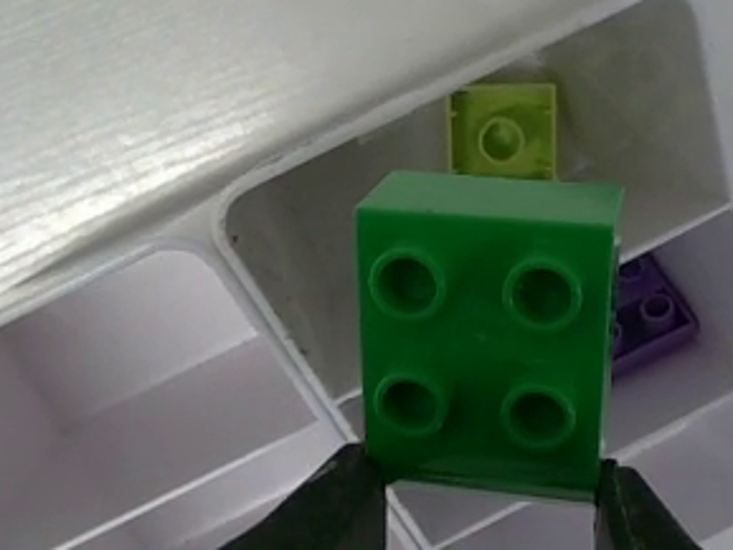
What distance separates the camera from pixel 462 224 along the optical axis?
120 mm

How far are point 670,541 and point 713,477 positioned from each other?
20.2 centimetres

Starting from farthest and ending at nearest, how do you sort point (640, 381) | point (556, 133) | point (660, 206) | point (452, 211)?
point (556, 133) → point (640, 381) → point (660, 206) → point (452, 211)

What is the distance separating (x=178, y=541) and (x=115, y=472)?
0.091 meters

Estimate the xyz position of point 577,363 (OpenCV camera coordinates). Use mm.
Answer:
(26, 11, 121)

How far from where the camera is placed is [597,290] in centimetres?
11.7

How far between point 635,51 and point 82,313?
18.4 centimetres

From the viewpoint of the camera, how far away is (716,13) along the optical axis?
1.003 feet

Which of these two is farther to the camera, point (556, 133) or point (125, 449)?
point (556, 133)

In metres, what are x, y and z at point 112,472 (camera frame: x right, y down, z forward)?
(-0.060, 0.048, 0.248)

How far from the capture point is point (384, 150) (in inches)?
12.14

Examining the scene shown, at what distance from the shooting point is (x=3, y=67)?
0.305m

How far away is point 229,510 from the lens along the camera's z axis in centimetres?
32.8

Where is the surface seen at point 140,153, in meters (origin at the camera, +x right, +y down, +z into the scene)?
(-0.064, -0.035, 0.310)

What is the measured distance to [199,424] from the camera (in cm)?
25.6

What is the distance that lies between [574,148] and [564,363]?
0.633 feet

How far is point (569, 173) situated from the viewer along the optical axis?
11.99 inches

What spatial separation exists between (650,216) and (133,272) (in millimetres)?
162

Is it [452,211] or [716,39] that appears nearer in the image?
[452,211]

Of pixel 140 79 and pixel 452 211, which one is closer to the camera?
pixel 452 211

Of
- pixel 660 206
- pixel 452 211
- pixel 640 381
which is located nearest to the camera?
pixel 452 211

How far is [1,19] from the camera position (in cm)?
30.3

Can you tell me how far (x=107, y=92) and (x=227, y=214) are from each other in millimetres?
143
